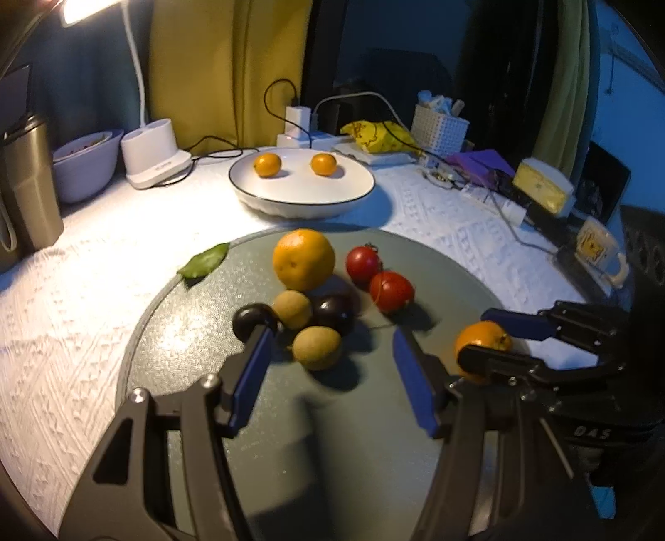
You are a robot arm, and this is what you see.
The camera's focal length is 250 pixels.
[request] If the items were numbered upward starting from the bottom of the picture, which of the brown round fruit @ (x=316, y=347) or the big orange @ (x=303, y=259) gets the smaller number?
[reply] The brown round fruit.
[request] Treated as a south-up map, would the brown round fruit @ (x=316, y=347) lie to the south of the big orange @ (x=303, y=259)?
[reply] No.
